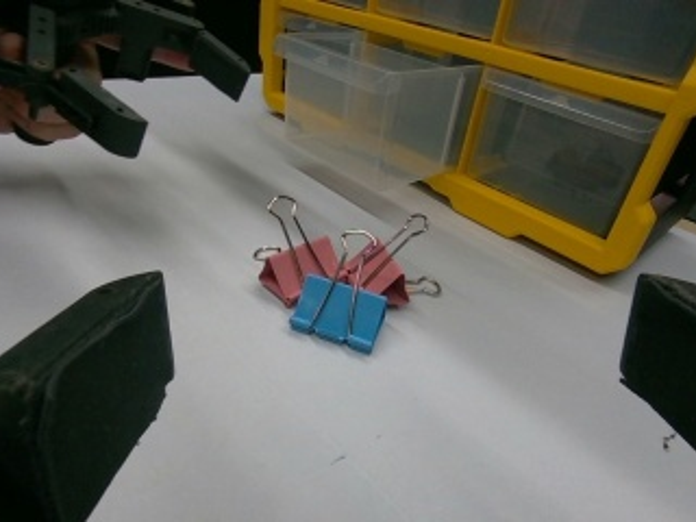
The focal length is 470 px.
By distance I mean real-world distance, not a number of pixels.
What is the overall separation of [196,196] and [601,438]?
0.920ft

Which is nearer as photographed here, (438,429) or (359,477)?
(359,477)

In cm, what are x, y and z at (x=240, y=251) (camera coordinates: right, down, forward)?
(-6.4, -0.6, 28.3)

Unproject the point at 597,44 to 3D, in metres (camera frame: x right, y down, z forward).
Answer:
(0.145, -0.126, 0.271)

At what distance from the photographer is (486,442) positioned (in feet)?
0.616

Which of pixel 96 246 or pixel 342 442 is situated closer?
pixel 342 442

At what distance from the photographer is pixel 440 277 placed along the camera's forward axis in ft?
0.937

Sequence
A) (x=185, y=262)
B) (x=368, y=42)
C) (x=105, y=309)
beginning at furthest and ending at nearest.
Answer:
1. (x=368, y=42)
2. (x=185, y=262)
3. (x=105, y=309)

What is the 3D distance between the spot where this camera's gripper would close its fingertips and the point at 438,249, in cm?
20.8

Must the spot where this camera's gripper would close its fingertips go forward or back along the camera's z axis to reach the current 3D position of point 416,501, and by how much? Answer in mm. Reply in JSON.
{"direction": "forward", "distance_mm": 51}

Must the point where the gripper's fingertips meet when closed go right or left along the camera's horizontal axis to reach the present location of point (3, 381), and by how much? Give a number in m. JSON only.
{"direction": "left", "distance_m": 0.050}

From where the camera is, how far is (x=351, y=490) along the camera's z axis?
0.538 feet

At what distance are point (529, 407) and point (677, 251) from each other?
239mm

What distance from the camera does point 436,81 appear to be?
0.299 m

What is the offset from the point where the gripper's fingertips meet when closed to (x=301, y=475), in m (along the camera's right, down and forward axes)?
(-0.027, 0.069, 0.054)

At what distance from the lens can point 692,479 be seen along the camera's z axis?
0.184 metres

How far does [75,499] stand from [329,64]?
288mm

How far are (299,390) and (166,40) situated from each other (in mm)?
214

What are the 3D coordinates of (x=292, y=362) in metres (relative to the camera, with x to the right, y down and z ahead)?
(-0.025, 0.045, 0.212)

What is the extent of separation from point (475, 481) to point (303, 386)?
0.077 meters

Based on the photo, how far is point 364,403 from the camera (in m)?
0.197

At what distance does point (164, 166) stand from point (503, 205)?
0.257 metres

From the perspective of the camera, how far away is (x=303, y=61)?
31.9 centimetres

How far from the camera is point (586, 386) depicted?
0.727 feet

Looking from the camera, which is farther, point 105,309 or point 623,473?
point 623,473

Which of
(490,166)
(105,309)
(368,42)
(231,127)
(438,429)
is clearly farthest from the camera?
(231,127)

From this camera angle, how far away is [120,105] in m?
0.208
